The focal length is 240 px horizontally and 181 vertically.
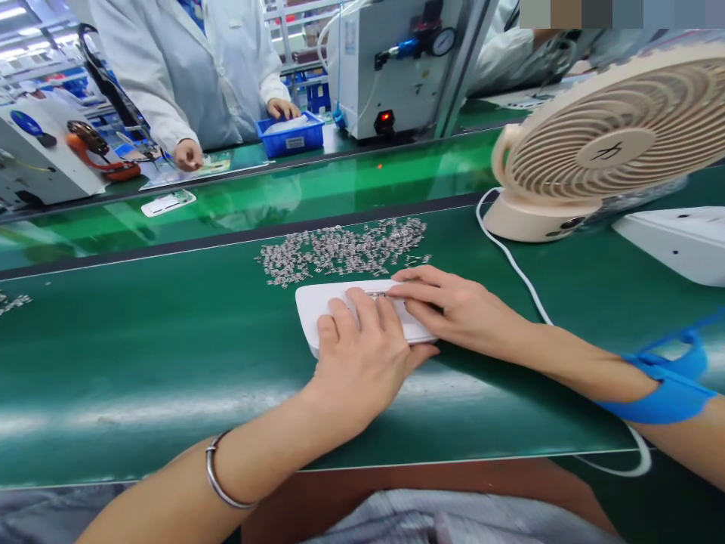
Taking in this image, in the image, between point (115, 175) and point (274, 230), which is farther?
point (115, 175)

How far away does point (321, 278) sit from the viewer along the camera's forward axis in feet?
1.025

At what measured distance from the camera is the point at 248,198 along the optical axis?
2.788 ft

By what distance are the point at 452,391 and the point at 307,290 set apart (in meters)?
0.164

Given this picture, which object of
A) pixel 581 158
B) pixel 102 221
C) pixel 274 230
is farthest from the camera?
pixel 102 221

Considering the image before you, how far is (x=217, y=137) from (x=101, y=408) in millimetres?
980

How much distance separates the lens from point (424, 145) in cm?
66.4

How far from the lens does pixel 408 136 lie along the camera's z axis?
2.241ft

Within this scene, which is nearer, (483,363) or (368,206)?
(483,363)

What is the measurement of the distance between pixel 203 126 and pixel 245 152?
0.156 meters

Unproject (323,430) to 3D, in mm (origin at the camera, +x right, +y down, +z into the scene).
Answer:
(-26, 138, 156)

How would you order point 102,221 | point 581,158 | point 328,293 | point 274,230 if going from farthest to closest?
point 102,221, point 274,230, point 581,158, point 328,293

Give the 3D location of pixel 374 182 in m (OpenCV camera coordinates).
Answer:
(0.027, -0.359, 0.779)

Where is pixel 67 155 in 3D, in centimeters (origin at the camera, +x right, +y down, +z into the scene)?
(-77.2, -42.1, 45.6)

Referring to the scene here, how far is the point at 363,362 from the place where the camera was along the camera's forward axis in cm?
18.1

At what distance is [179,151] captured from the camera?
1.480ft

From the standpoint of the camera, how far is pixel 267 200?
958 millimetres

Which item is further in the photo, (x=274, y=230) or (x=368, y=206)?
(x=368, y=206)

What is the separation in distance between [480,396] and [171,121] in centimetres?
85.5

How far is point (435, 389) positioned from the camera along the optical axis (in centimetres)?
22.8

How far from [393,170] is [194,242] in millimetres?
612

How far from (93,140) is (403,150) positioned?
829 mm

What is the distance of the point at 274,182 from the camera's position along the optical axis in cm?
89.8
